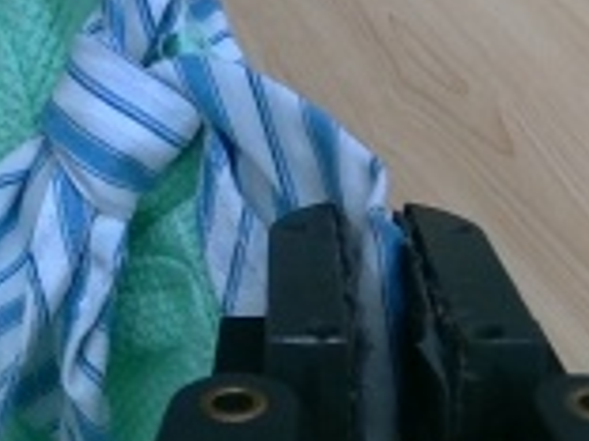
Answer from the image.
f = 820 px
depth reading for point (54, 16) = 0.115 m
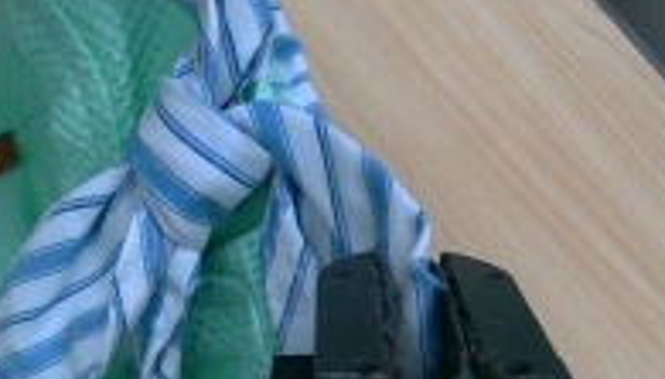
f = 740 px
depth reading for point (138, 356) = 0.098 m
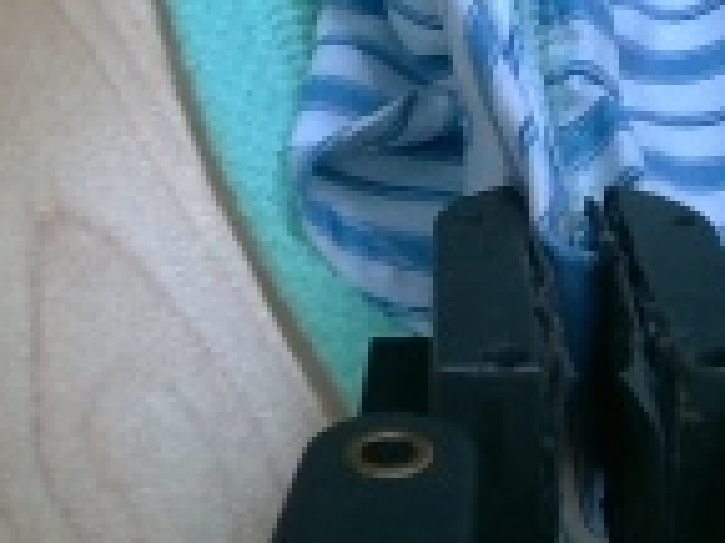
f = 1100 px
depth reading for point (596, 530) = 0.093 m
